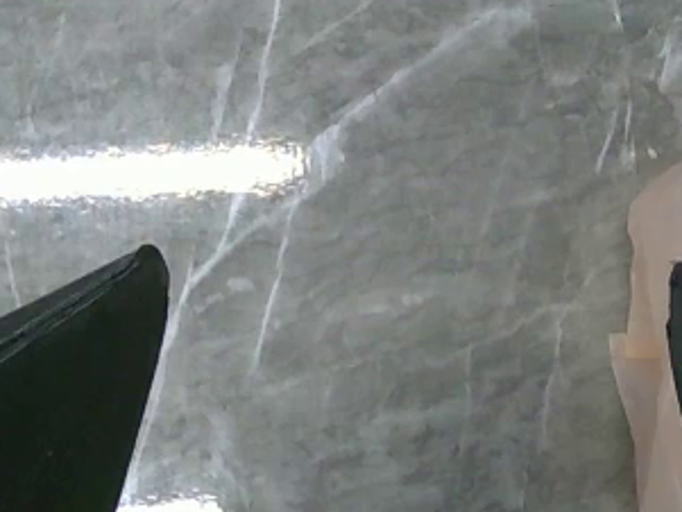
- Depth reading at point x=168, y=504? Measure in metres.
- 0.31 m
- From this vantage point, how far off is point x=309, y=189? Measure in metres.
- 0.32 m
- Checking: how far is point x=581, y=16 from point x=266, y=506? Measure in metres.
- 0.21 m
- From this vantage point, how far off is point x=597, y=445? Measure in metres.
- 0.32 m
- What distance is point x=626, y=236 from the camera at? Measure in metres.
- 0.32 m
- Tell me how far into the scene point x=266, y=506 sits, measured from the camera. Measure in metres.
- 0.31 m
